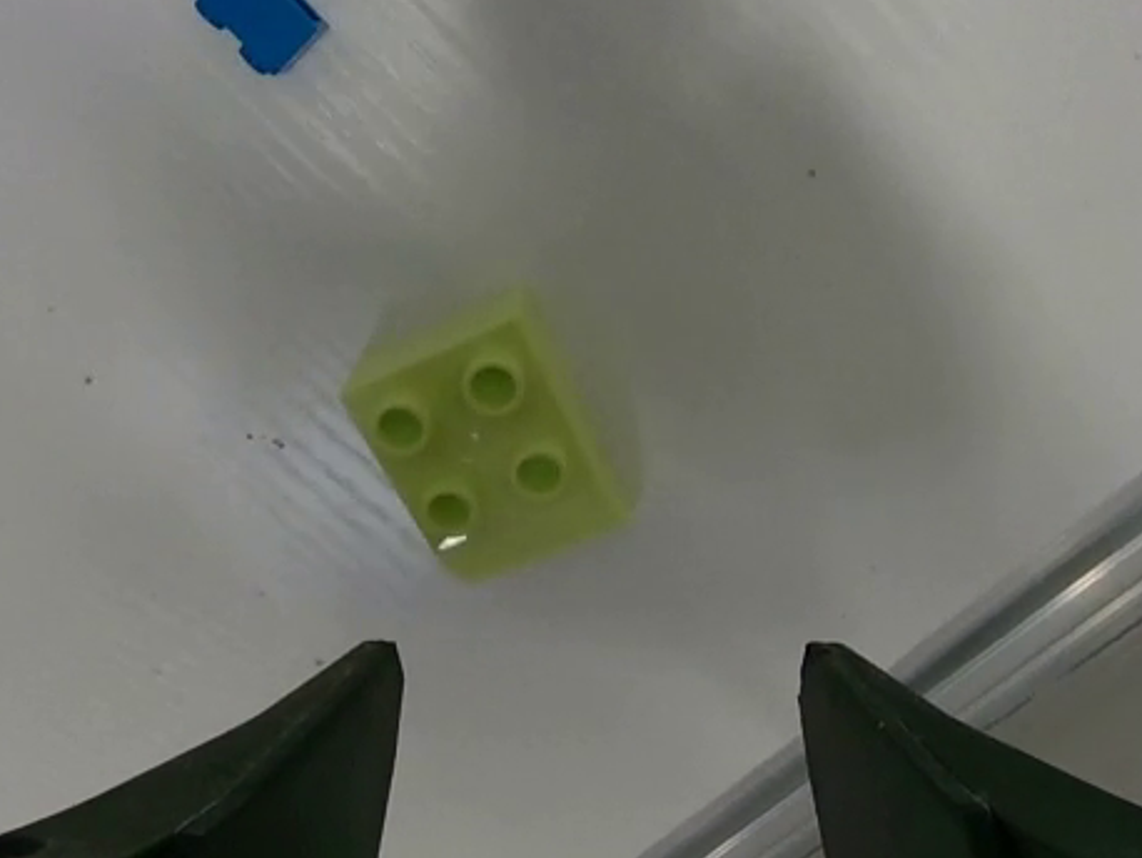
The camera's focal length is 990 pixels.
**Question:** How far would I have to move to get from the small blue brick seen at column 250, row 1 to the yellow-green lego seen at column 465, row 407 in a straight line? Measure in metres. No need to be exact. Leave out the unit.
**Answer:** 0.06

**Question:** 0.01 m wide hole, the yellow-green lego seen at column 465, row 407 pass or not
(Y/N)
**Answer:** N

